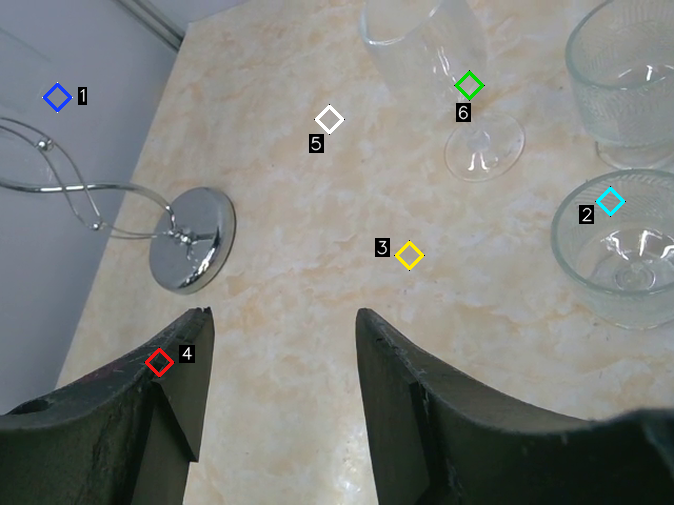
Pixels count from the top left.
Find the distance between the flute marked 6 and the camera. Its depth is about 12.7 in.
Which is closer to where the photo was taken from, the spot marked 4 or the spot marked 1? That would be the spot marked 4.
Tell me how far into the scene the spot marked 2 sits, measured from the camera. Its depth is about 10.3 in.
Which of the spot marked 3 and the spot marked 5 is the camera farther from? The spot marked 5 is deeper.
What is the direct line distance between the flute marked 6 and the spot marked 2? 4.7 in or so.
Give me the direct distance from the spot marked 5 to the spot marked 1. Approximately 18.8 in.
